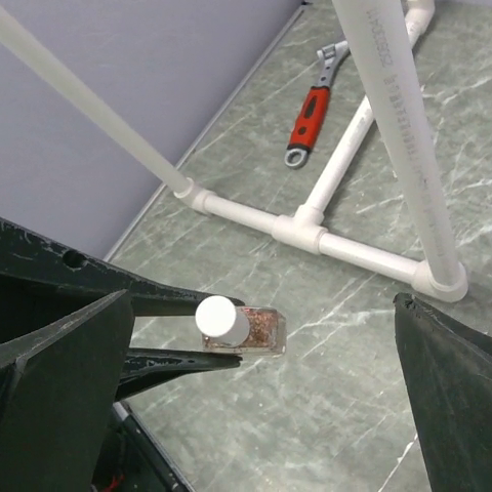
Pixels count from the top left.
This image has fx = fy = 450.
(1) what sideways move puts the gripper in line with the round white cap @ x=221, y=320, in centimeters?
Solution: 1.6 centimeters left.
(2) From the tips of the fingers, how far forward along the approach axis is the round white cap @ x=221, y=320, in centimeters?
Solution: 0.7 centimeters.
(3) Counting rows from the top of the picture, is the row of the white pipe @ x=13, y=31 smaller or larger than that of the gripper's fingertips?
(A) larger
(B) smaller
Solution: (B) smaller
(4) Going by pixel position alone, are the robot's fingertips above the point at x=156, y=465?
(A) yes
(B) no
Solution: (A) yes
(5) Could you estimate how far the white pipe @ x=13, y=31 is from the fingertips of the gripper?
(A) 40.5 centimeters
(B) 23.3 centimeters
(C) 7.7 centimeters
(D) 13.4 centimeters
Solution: (A) 40.5 centimeters
